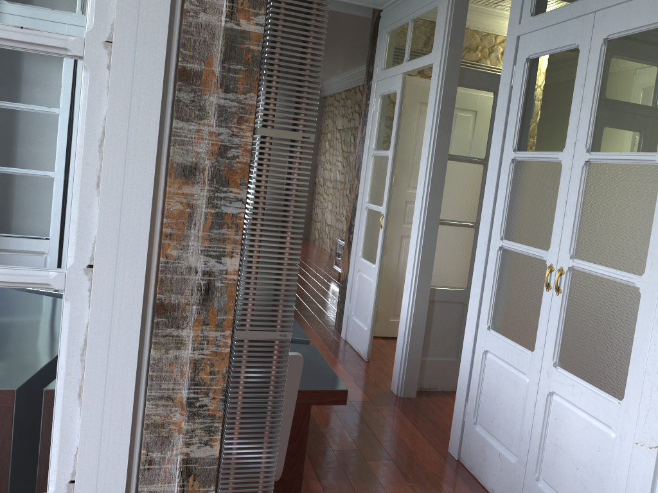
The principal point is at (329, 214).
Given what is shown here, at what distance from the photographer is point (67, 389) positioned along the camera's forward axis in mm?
1084

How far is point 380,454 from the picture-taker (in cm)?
294

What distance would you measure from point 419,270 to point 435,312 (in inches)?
15.1

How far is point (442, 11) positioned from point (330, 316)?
3.09 meters

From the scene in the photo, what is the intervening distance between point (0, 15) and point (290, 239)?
65 cm

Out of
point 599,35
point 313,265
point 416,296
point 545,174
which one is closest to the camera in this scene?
point 599,35

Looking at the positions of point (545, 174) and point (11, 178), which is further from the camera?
point (545, 174)

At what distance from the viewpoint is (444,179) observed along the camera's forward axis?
3635 millimetres

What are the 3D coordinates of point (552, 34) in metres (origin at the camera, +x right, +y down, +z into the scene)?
(1.00, -0.81, 2.54)

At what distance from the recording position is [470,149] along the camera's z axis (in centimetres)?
378

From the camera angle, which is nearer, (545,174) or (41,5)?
(41,5)

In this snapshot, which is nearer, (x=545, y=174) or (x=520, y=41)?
(x=545, y=174)

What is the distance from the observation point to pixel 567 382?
2252mm

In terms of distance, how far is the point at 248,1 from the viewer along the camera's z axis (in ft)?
3.53

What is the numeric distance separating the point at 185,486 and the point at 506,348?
6.18 feet

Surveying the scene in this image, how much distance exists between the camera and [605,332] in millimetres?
2110

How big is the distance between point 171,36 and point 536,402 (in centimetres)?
212

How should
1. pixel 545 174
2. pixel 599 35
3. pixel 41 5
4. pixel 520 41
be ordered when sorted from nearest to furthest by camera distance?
1. pixel 41 5
2. pixel 599 35
3. pixel 545 174
4. pixel 520 41

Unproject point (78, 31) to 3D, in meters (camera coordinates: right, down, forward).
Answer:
(-0.46, -0.33, 1.04)

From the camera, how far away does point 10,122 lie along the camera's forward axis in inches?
40.2

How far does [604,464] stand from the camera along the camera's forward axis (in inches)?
80.9

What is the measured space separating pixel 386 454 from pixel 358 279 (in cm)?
188

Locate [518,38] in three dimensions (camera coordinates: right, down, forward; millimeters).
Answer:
(928, -863, 2790)
